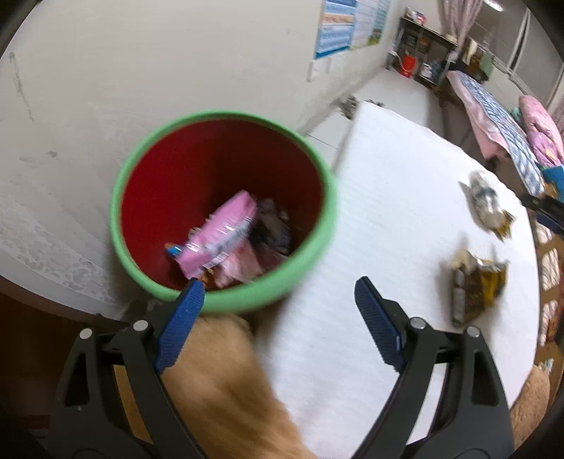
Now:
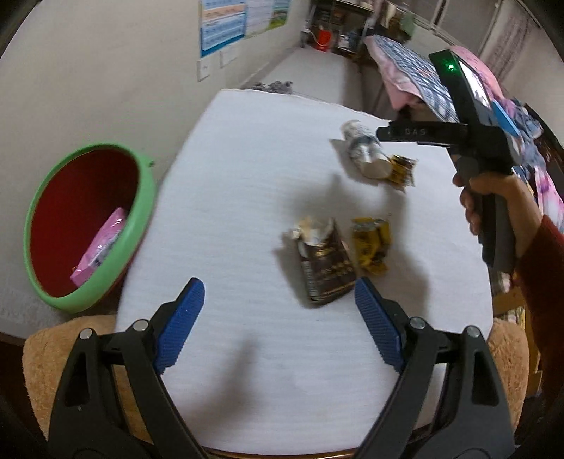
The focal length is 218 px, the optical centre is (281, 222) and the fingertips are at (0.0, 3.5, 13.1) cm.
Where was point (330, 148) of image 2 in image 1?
[460, 191]
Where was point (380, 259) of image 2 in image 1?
[496, 296]
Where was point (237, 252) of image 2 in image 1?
[409, 272]
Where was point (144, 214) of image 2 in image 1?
[332, 219]
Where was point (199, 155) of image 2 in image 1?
[366, 167]
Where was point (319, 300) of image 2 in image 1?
[461, 323]
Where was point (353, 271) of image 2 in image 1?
[483, 302]
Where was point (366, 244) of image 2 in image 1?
[487, 282]
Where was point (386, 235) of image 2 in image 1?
[503, 278]
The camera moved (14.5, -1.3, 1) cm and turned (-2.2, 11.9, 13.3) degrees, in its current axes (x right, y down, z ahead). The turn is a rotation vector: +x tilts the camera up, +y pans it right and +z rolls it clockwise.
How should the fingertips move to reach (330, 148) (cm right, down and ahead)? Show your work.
Same point in image 1: (460, 191)
Lens distortion: too large to triangulate
Depth by eye ≈ 31.3 cm
Right of the camera ≈ 7.6 cm
Down from the camera ≈ -11.2 cm
Offset = (right, down, depth) − fingertips = (7.6, -11.2, 31.3) − (0.0, 3.5, 13.1) = (7.6, -14.7, 18.2) cm
Between the fingers? no
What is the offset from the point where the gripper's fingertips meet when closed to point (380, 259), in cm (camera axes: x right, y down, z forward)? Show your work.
Same point in image 1: (496, 296)
Lens distortion: too large to triangulate
Depth by eye ≈ 20.6 cm
Right of the camera ≈ 10.3 cm
Down from the camera ≈ 3.9 cm
Offset = (right, down, depth) − fingertips = (10.3, 3.9, 20.6) − (0.0, 3.5, 13.1) = (10.3, 0.4, 7.5) cm
Between the fingers? no
